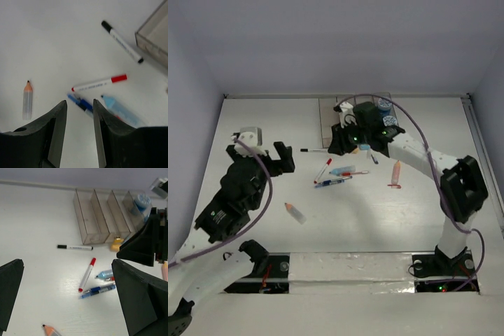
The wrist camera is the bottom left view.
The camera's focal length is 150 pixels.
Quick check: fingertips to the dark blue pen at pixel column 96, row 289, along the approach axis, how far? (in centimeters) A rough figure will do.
I'd say 10 cm.

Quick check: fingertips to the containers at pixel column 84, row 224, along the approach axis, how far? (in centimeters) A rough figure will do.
I'd say 29 cm.

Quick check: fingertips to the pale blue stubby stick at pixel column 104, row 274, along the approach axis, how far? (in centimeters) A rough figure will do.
I'd say 15 cm.

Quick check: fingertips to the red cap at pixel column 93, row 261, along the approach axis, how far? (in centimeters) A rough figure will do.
I'd say 19 cm.

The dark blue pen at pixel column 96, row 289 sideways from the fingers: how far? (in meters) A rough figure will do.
From here, 0.08 m right.

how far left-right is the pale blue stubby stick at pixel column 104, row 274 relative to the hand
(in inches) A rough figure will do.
About 4 in right, I think.

